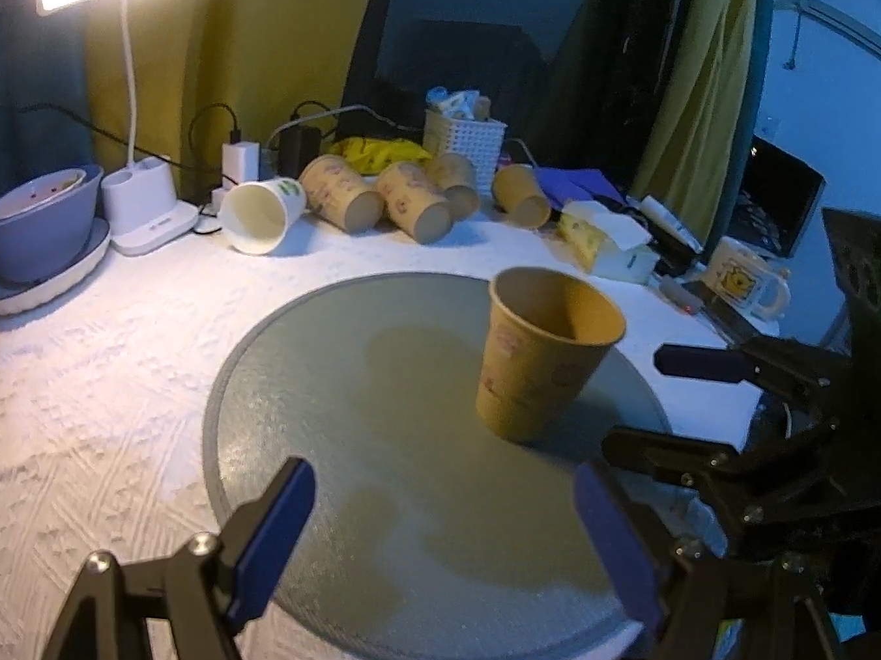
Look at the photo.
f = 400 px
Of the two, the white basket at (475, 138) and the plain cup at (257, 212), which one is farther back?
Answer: Probably the white basket.
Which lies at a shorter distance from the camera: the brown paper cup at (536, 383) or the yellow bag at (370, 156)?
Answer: That would be the brown paper cup.
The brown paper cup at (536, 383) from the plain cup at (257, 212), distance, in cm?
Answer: About 30.5 centimeters apart.
